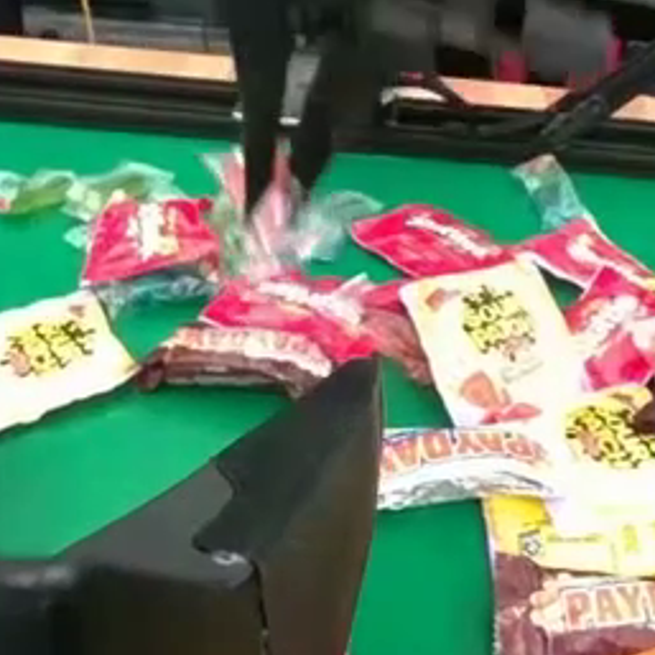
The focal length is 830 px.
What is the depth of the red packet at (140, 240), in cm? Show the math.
Real size: about 7.0 cm
Edge pixels: (90, 240), (217, 240)
Size in the image = 217 - 90 = 127 px
Depth = focal length * real size / size in the image = 830 * 7.0 / 127 = 45.7 cm
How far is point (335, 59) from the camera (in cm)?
24.5
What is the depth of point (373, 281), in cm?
46.5
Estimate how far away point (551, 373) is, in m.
0.39
